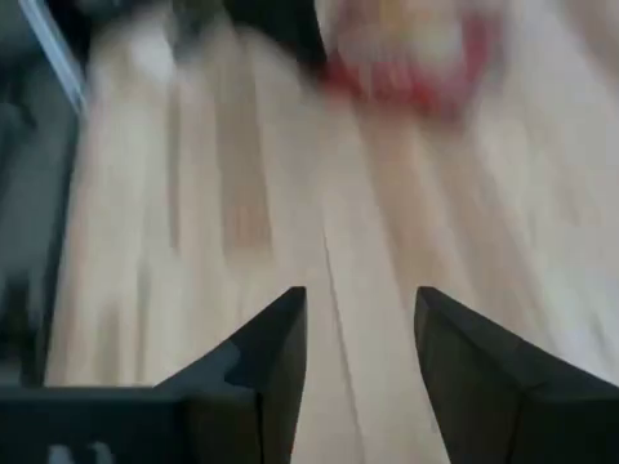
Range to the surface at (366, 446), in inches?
9.6in
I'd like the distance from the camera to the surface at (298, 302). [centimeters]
9.5cm
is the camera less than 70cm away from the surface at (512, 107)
yes
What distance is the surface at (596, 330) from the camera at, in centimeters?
22.1cm
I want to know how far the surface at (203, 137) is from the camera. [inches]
15.7in
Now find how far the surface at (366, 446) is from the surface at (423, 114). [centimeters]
23.1cm
